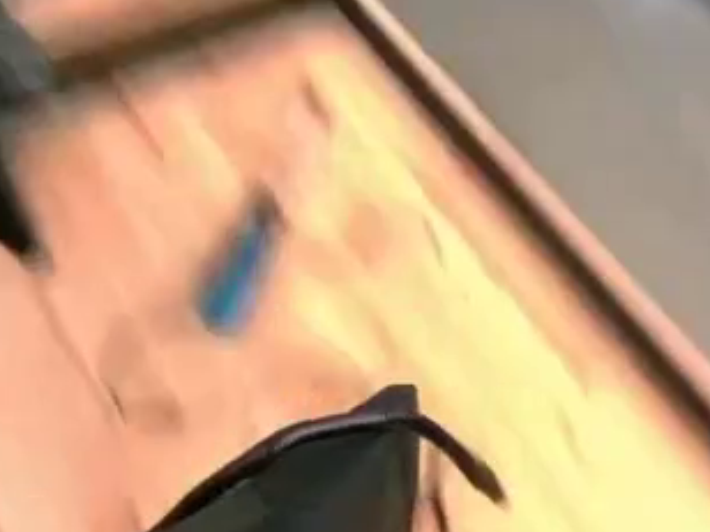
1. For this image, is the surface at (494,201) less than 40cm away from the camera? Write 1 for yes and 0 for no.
0
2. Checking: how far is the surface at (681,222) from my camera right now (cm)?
Approximately 160.0cm.
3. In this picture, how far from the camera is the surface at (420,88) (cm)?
About 74.1cm from the camera.
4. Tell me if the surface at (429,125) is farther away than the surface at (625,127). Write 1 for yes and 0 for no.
0
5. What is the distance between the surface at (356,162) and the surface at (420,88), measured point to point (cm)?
That's roughly 10.8cm.
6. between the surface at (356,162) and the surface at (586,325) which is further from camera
The surface at (356,162) is further.
